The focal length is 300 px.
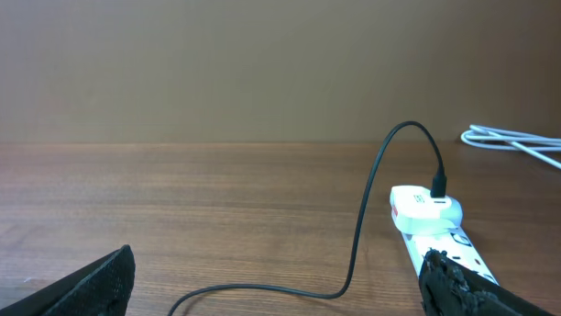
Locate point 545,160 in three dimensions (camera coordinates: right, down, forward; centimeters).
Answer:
(44.4, 0.4, 49.7)

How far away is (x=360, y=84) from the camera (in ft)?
1.878

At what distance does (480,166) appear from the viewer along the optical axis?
1.669 feet

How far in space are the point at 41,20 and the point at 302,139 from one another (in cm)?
55.9

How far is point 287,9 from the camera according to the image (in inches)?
20.54

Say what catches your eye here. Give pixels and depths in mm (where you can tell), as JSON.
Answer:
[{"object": "socket", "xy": [427, 211], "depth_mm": 320}, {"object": "cable", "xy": [359, 224]}]

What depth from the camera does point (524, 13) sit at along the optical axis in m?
0.496

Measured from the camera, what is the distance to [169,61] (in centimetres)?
57.8

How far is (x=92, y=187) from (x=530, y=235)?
636 mm

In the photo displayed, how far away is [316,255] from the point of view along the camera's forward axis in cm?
34.2

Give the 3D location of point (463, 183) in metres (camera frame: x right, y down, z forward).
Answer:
(0.286, 0.039, 0.464)

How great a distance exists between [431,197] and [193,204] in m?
0.318

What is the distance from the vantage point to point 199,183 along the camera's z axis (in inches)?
19.51

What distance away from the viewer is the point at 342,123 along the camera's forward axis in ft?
2.006

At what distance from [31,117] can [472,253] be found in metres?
0.857

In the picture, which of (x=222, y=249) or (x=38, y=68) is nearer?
(x=222, y=249)

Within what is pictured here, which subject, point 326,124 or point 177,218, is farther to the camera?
point 326,124

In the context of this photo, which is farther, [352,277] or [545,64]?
[545,64]
